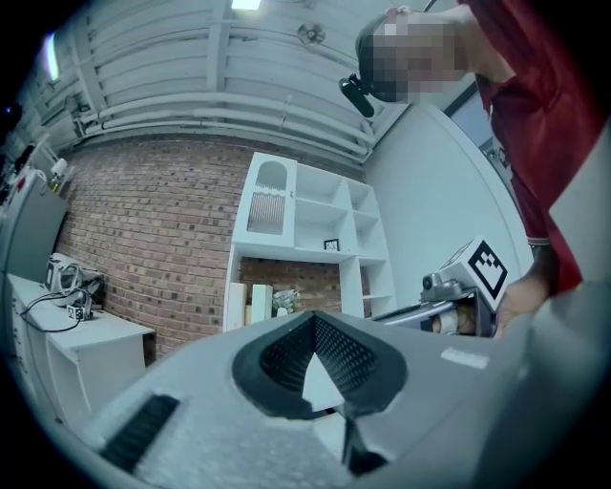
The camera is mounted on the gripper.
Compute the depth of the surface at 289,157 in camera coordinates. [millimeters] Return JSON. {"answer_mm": 1366}
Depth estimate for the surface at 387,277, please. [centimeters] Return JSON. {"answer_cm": 90.5}
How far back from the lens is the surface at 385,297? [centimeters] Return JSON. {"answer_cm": 89.1}
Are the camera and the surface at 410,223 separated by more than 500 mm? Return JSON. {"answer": true}
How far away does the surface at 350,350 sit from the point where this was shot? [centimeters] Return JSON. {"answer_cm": 7.0}
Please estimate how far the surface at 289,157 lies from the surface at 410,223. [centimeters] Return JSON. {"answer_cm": 133.3}
